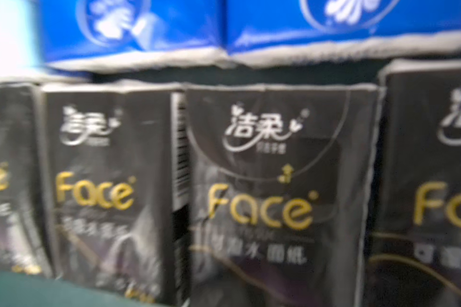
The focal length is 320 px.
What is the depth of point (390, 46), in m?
0.065
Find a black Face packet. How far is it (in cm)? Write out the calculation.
Position in the image: (281, 141)
Edge pixels: (191, 215), (366, 213)
Apparent span = √((366 - 191)² + (215 - 213)²) = 175 px
True span ≈ 4.3 cm
Depth = focal length × true span / apparent span = 320 × 4.3 / 175 = 7.9 cm
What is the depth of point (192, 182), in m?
0.087
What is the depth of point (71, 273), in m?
0.105
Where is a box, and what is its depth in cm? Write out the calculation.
Position in the image: (113, 127)
Edge pixels: (112, 84), (118, 293)
Apparent span = √((118 - 112)² + (293 - 84)²) = 209 px
True span ≈ 5.8 cm
Depth = focal length × true span / apparent span = 320 × 5.8 / 209 = 8.9 cm
